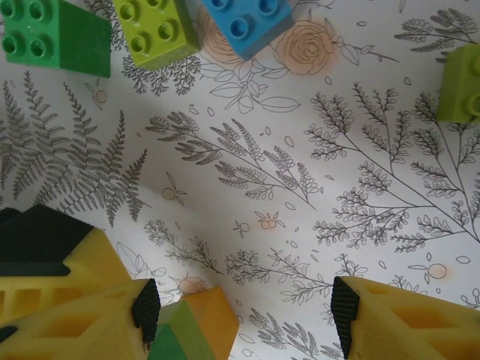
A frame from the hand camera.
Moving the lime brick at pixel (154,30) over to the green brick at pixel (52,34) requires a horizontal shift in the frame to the left.
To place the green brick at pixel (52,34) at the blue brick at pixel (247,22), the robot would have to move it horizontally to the right in the image.
